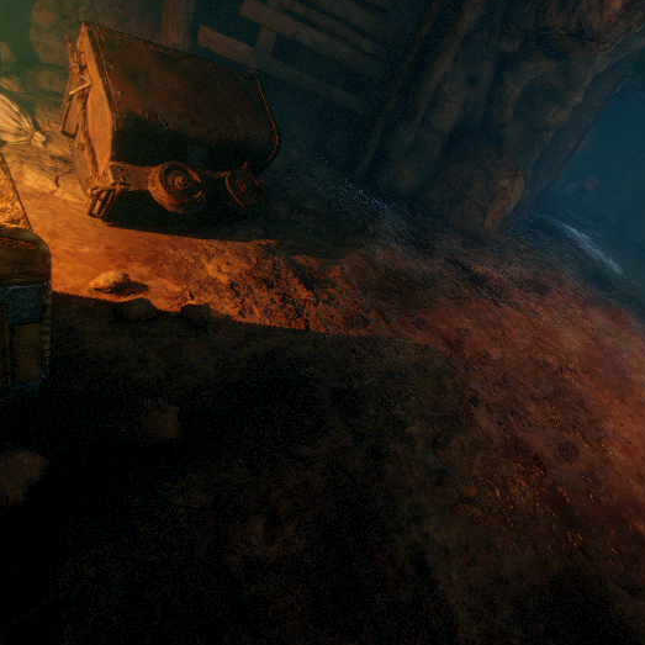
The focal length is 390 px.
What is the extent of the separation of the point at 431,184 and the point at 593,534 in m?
6.02

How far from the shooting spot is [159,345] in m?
2.57

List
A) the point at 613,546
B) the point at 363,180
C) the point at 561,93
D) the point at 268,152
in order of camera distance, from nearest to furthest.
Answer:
1. the point at 613,546
2. the point at 268,152
3. the point at 363,180
4. the point at 561,93

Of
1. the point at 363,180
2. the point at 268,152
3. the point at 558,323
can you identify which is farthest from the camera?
the point at 363,180

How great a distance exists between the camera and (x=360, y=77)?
662 cm

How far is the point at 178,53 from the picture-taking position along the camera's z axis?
10.4 feet

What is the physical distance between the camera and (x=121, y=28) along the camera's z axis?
208 inches

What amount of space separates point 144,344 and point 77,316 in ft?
1.40

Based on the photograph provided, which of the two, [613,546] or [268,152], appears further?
[268,152]

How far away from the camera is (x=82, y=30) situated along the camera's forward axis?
278cm

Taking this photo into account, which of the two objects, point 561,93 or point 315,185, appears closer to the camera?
point 315,185

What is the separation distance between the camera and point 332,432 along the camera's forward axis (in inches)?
97.9

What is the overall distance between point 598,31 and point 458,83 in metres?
2.26

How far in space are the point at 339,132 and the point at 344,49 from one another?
4.88 feet

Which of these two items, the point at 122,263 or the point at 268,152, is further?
the point at 268,152

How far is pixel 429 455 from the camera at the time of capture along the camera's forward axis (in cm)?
264

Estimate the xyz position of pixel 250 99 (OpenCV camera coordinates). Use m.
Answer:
(-0.65, -2.08, 3.58)

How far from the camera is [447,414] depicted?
3002mm

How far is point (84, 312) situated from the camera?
2.53 metres

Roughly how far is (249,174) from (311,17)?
130 inches

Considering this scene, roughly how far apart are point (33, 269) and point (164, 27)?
16.0 feet

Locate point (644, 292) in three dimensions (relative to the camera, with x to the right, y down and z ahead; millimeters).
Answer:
(7454, -696, 8663)

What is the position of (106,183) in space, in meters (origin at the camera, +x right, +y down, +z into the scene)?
(-1.53, -1.00, 2.86)
